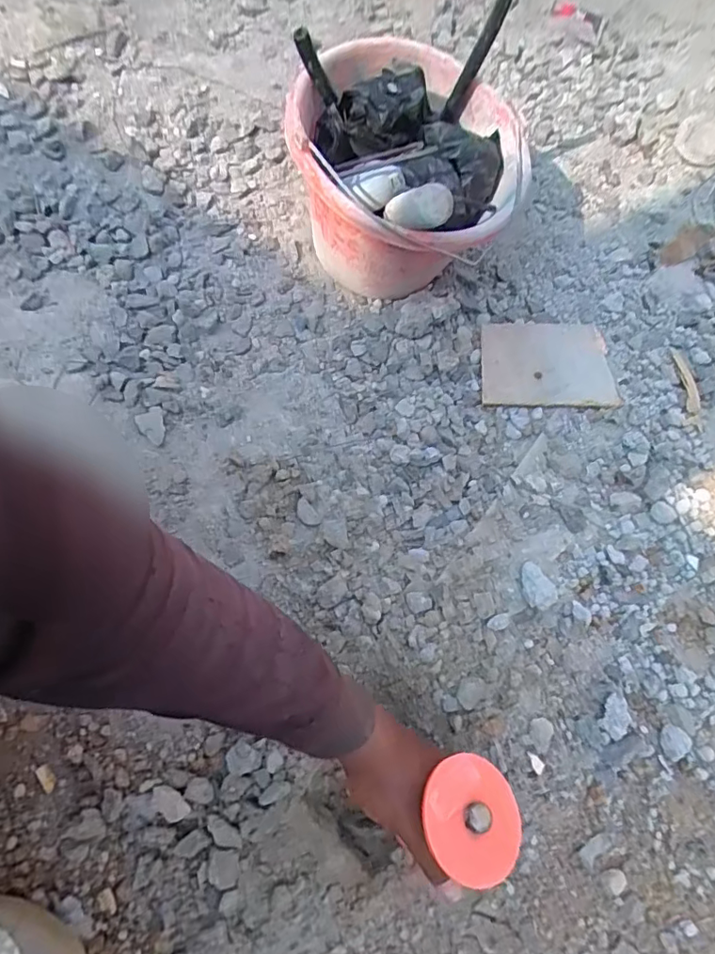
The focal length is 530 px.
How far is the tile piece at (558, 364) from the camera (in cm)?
62.2
